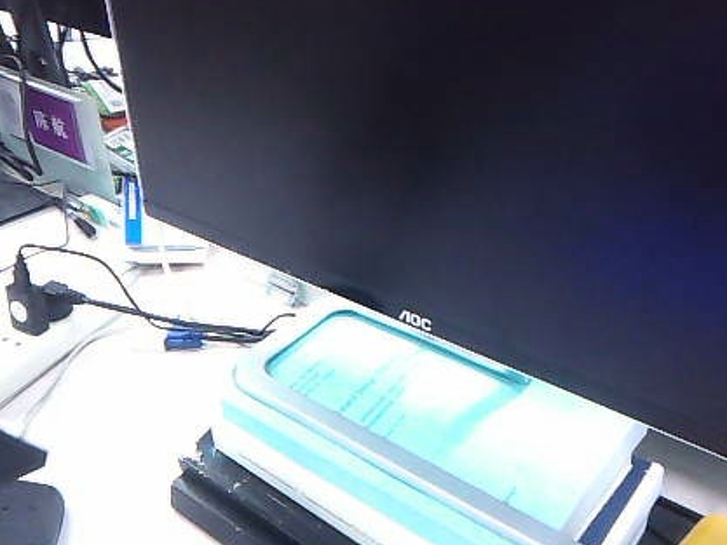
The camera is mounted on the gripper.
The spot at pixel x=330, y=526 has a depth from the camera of 21.3 in.
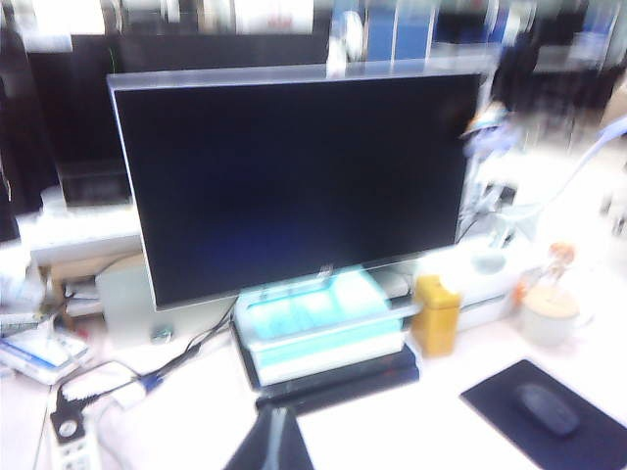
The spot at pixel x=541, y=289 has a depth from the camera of 34.6 in.
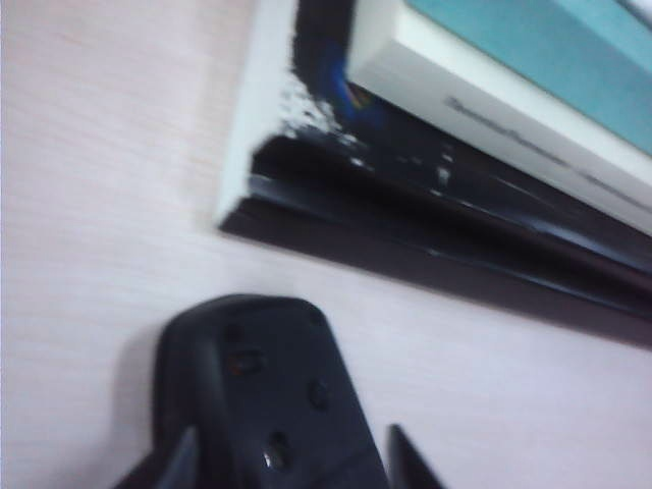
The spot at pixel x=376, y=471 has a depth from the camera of 4.5 in.
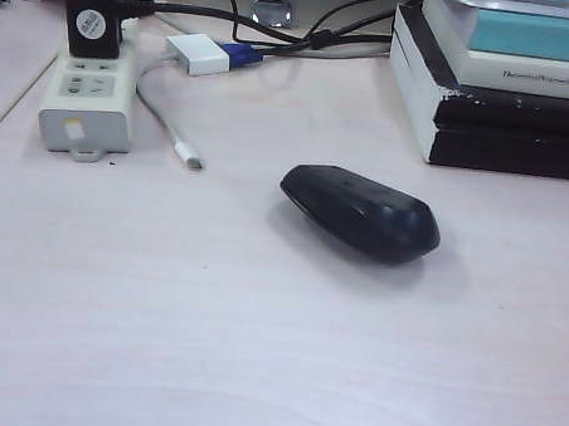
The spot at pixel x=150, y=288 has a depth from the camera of 11.5 in.
